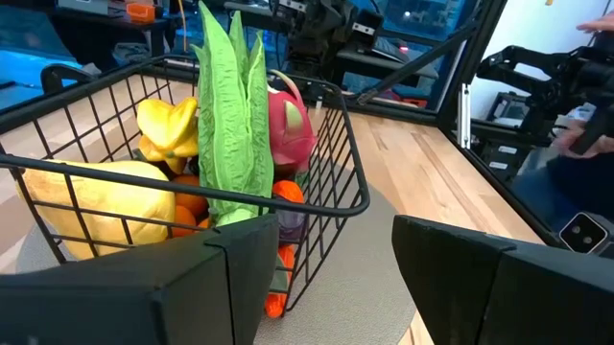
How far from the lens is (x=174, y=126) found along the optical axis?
1.008ft

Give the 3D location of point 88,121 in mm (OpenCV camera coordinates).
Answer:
(-320, -76, 444)

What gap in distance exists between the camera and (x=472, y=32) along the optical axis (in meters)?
0.651

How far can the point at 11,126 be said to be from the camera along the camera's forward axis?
0.417 metres

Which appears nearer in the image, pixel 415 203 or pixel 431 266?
pixel 431 266

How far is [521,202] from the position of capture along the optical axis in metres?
0.474

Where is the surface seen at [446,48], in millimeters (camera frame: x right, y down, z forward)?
(297, -274, 672)

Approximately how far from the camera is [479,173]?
21.58 inches

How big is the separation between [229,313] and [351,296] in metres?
0.233

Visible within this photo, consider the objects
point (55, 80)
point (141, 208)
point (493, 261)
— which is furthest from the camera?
point (55, 80)

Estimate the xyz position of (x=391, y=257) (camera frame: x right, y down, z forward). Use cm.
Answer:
(8.6, 8.8, 32.6)

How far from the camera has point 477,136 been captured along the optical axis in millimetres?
716

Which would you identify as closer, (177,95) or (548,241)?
(548,241)

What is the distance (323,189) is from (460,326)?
0.334 m

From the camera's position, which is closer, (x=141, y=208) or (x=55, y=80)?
(x=141, y=208)

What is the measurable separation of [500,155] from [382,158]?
0.383m

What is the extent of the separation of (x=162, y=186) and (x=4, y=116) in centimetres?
41.5

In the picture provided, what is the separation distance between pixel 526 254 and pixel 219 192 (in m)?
0.142

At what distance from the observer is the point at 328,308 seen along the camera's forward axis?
0.261 m

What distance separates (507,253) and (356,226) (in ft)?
0.968

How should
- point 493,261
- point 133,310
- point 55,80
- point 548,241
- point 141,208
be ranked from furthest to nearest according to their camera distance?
point 55,80
point 548,241
point 141,208
point 493,261
point 133,310

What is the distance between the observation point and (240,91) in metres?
0.275

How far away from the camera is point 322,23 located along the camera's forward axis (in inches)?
22.89
